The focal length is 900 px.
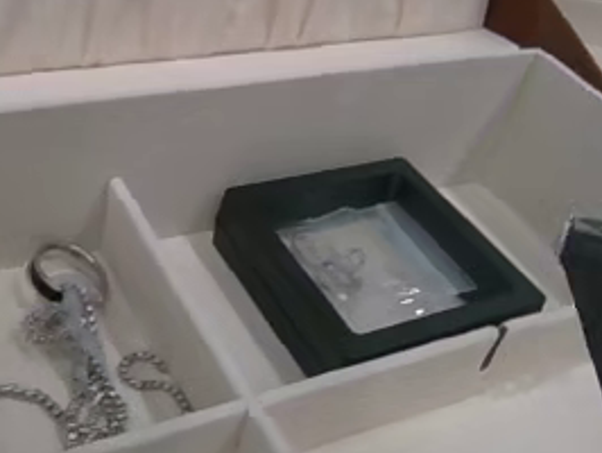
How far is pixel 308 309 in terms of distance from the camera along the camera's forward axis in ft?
0.781

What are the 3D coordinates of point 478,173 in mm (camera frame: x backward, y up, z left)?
(-315, 19, -59)

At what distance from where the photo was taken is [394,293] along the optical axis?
0.257 m

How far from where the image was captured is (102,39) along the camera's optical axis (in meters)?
0.239

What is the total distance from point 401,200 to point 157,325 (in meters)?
0.097

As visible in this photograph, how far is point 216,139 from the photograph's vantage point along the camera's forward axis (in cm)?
24.8

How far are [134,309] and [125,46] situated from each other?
73 millimetres

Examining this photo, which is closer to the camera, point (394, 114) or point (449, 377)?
point (449, 377)

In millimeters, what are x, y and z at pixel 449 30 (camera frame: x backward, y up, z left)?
(-308, 67, -49)

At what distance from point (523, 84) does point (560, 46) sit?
41 mm

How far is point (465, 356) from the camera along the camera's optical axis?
0.227 metres

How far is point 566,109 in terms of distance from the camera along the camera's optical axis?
0.960 ft

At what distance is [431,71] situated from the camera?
28.0 cm

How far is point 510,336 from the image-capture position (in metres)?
0.235

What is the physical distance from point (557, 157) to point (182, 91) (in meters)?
0.130

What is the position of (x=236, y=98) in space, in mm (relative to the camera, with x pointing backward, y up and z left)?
(-244, 35, 18)

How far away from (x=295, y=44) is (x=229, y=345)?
9.8 cm

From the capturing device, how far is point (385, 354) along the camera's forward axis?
22.7 centimetres

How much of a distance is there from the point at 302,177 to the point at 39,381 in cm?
10.1
